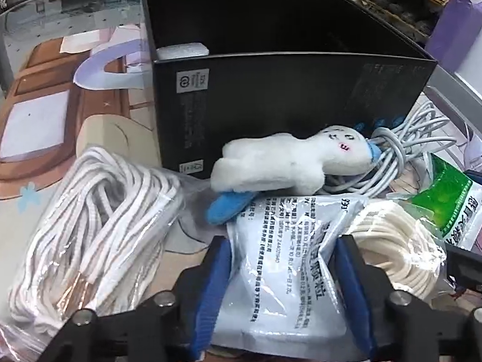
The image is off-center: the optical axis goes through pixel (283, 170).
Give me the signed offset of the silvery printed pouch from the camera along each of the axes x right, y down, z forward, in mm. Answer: 1, 37, 112
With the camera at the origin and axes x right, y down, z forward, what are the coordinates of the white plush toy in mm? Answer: 3, -3, 122
